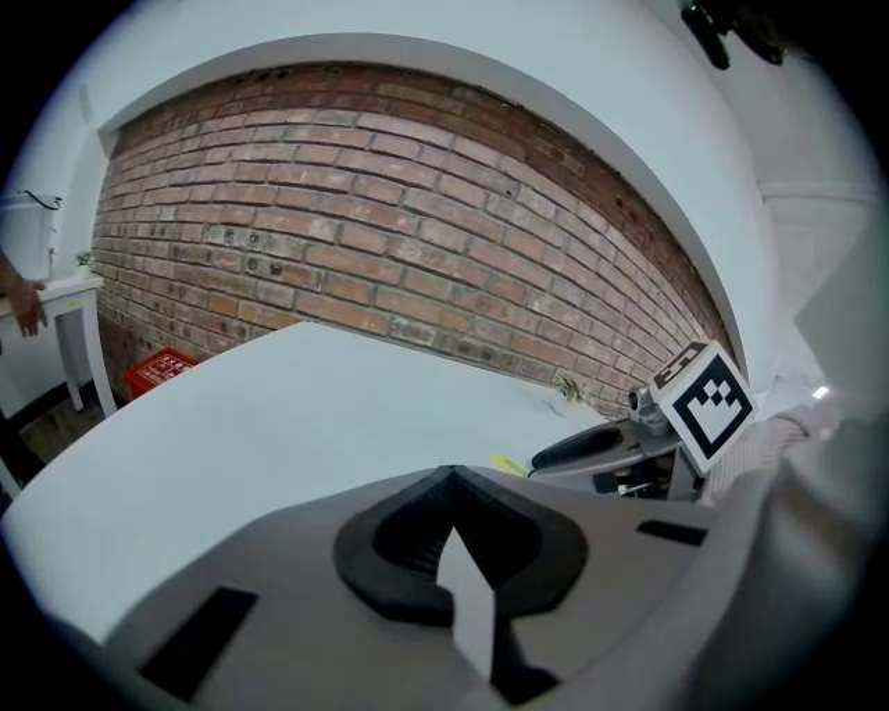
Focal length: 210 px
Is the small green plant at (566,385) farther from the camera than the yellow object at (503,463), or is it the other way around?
the small green plant
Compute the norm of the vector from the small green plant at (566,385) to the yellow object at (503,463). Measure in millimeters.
256 millimeters
